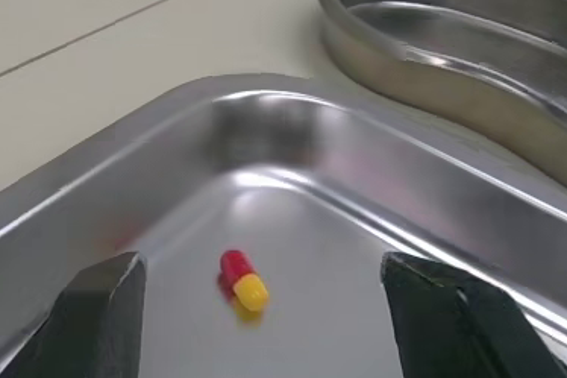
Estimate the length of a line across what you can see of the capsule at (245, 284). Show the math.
True span ≈ 1.8 cm
Opposite edges: (225, 254), (262, 310)
Apparent span = √((262 − 225)² + (310 − 254)²) = 67 px
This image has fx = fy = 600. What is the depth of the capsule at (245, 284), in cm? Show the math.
Distance = focal length × true span ÷ apparent span = 600 × 1.8 ÷ 67 = 16.1 cm
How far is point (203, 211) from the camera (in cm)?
17.9
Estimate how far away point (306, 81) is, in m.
0.188
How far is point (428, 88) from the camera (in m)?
0.211
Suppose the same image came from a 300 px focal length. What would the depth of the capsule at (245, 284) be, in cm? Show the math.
Distance = focal length × true span ÷ apparent span = 300 × 1.8 ÷ 67 = 8.1 cm
